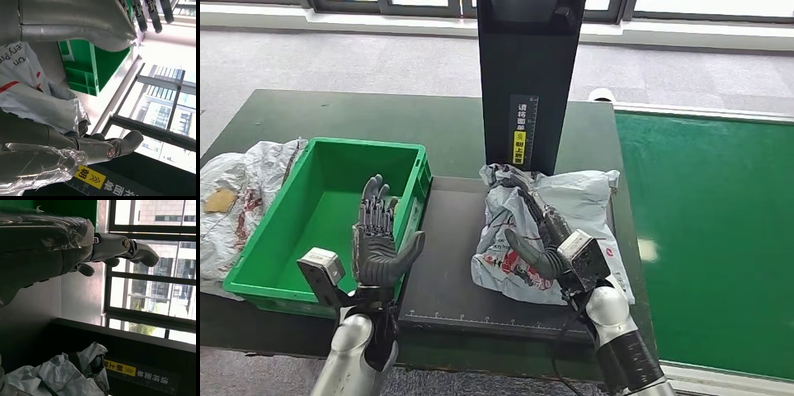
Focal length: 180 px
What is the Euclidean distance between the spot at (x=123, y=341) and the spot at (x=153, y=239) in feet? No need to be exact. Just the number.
8
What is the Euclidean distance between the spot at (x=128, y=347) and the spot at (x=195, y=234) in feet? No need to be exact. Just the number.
8
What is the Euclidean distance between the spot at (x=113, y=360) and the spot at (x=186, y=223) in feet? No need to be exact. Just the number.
8
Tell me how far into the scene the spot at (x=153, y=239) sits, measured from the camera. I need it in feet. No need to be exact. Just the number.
8
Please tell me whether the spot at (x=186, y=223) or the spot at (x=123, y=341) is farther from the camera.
spot at (x=186, y=223)
